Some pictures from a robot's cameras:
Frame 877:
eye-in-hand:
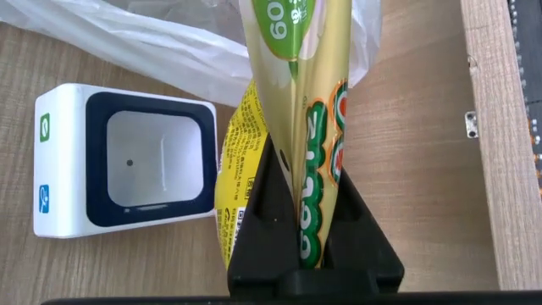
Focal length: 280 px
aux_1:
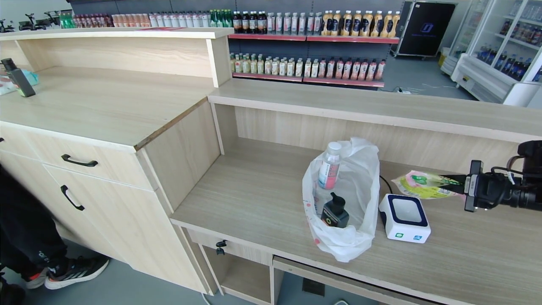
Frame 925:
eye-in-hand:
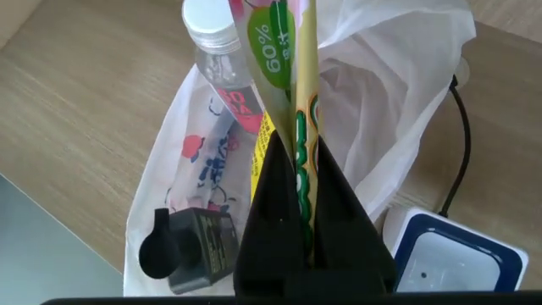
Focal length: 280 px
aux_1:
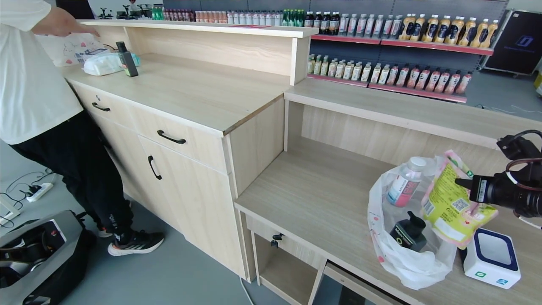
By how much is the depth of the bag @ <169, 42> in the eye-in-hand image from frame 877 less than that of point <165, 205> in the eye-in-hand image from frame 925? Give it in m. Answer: 0.054
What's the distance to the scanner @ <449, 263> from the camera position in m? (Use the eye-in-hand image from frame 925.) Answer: 0.223
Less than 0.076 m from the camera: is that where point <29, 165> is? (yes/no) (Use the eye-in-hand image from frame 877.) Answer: no
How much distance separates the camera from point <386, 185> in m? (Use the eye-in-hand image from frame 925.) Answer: 0.222
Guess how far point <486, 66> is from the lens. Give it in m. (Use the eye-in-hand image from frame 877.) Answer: 0.182
